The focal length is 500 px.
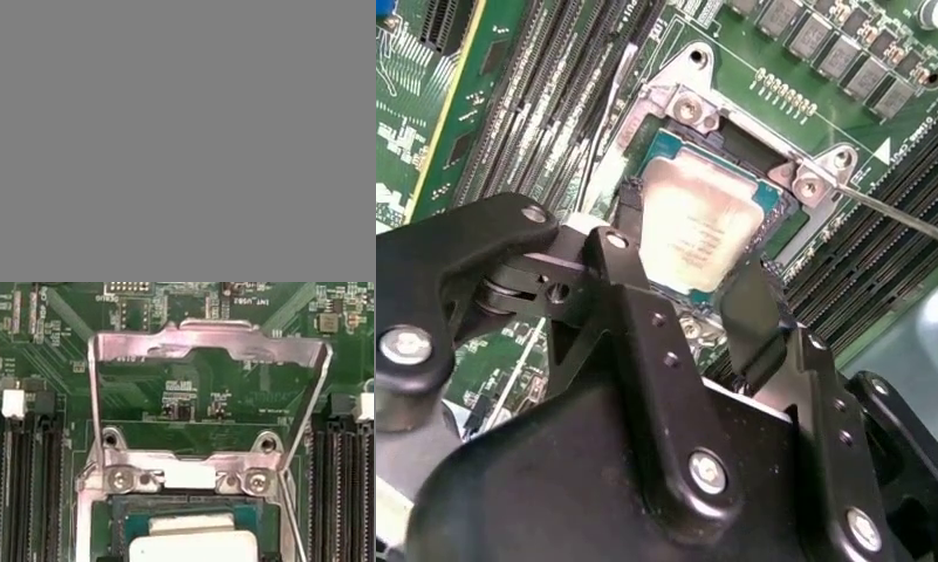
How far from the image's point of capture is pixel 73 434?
0.171 metres

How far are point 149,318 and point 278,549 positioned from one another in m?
0.092

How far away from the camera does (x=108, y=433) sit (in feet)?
0.546

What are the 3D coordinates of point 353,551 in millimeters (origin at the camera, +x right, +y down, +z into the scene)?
(57, 44, 179)

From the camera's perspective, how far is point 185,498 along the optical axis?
0.170 meters

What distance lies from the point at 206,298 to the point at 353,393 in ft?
0.206

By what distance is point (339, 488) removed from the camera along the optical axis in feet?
0.583

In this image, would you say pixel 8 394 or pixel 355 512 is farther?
pixel 355 512

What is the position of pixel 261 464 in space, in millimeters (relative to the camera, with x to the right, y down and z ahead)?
(25, 14, 173)

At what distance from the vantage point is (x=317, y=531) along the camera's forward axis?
7.00 inches

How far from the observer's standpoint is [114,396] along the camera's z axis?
173mm

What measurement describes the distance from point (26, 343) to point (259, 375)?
3.26 inches

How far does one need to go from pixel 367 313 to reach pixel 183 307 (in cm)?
6.7

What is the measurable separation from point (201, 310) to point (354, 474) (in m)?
0.079

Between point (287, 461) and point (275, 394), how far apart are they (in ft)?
0.097

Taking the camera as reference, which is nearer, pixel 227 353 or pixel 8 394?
pixel 8 394

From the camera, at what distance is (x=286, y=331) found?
17.8 cm

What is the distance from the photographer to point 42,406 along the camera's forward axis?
6.10 inches

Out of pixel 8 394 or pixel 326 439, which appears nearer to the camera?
pixel 8 394

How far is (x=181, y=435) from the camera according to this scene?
0.574 feet

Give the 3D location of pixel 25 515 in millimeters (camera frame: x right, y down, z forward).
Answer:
(-55, 31, 169)
